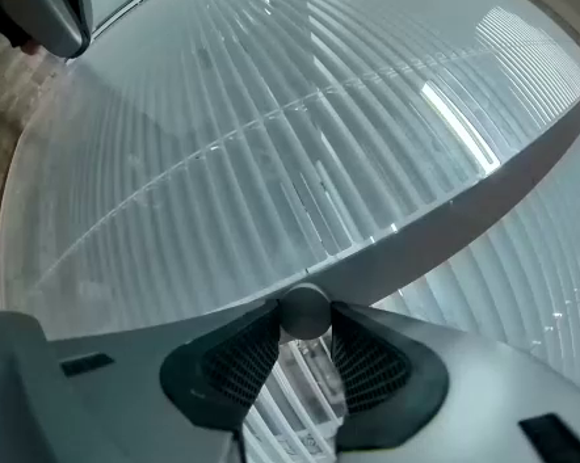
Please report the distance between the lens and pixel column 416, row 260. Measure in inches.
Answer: Depth: 4.3 inches.
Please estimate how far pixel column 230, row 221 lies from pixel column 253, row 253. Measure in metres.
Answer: The distance is about 0.035 metres.
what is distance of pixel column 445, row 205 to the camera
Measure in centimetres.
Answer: About 10.9 centimetres from the camera.
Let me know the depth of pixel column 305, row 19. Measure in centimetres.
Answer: Close to 19.3 centimetres.
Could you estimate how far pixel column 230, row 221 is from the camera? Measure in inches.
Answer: Close to 6.3 inches.
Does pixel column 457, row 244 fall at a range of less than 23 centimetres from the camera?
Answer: Yes.
